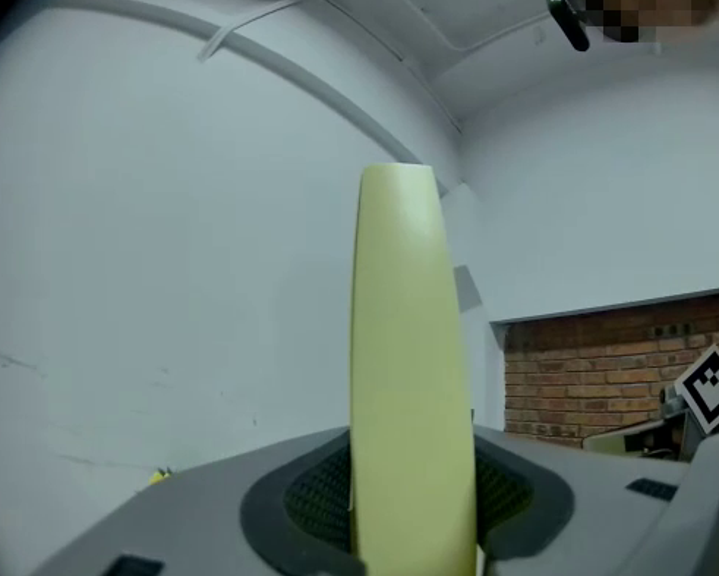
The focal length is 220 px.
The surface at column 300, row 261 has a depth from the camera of 59.1 cm.
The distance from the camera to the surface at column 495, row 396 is 79.8 cm.
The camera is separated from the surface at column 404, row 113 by 104.6 cm.
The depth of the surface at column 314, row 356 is 54.6 cm.
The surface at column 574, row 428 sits 52.4 cm from the camera.
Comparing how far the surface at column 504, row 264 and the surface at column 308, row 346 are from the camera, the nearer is the surface at column 308, row 346.
